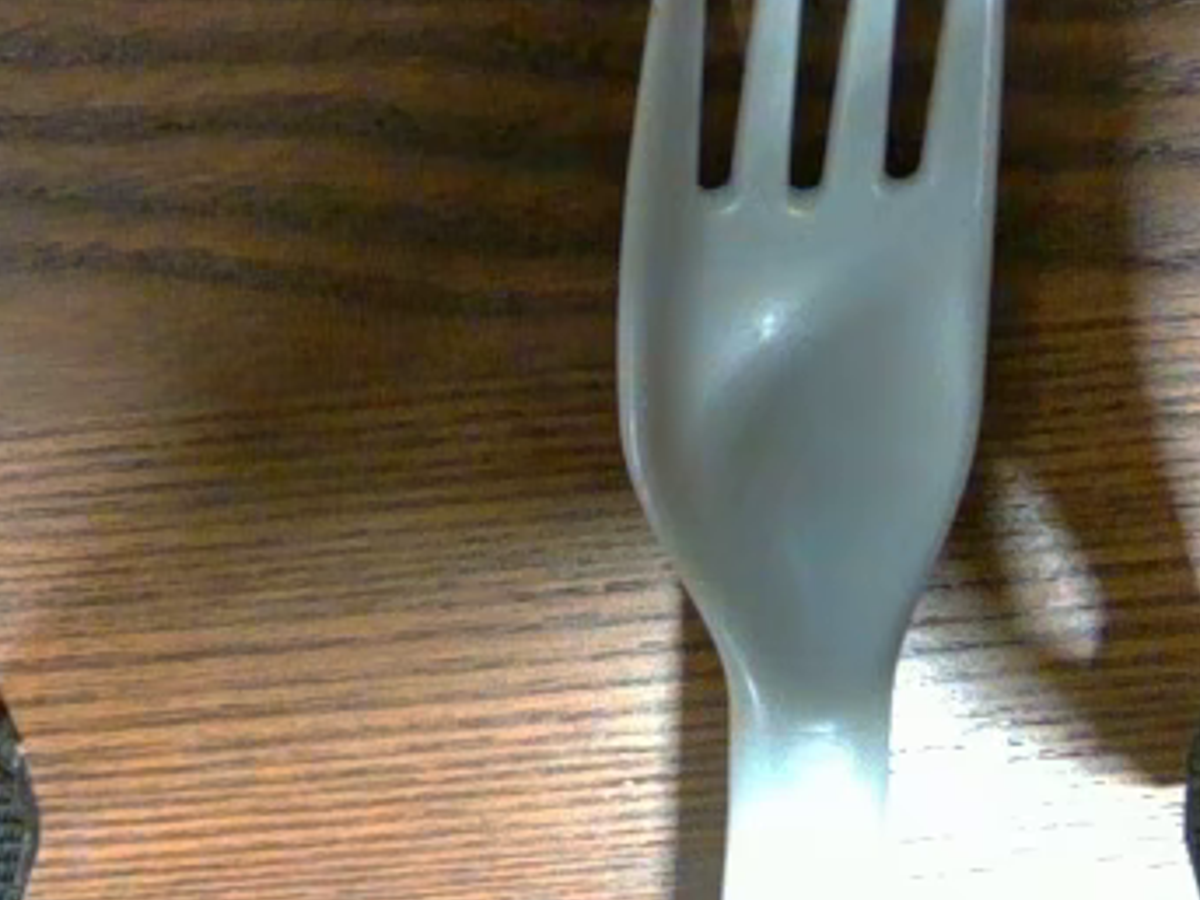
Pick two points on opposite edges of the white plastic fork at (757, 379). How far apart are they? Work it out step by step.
Actual size ≈ 2.6 cm
Edges: (619, 372), (982, 391)
Size in the image = √((982 − 619)² + (391 − 372)²) = 363 px
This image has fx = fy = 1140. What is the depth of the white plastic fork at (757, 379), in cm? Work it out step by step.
Depth = focal length × actual size ÷ size in the image = 1140 × 2.6 ÷ 363 = 8.2 cm
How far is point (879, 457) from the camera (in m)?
0.081
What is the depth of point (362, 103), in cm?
7.7
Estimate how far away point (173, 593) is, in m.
0.090
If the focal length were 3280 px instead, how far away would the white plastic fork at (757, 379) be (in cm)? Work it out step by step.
Depth = focal length × actual size ÷ size in the image = 3280 × 2.6 ÷ 363 = 23.5 cm
